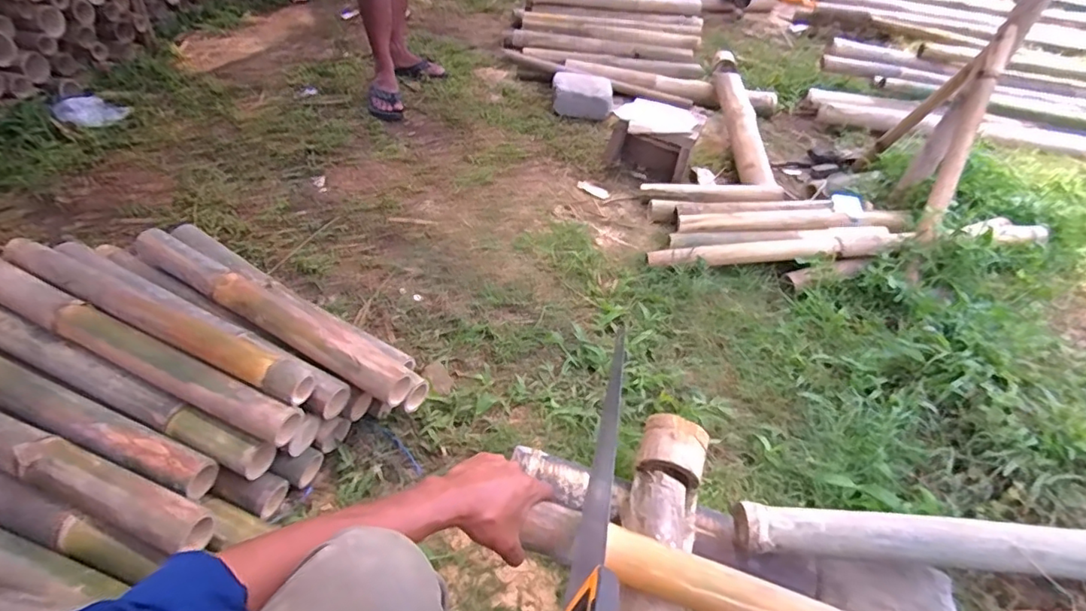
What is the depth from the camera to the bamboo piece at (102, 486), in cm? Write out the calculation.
Opposite edges: (16, 446), (208, 542)
True size across the line of sight ≈ 27.8 cm
Apparent size = √((208 - 16)² + (542 - 446)²) = 215 px
Focal length ≈ 550 px
Depth = focal length · true size / apparent size = 550 · 27.8 / 215 = 71.1 cm
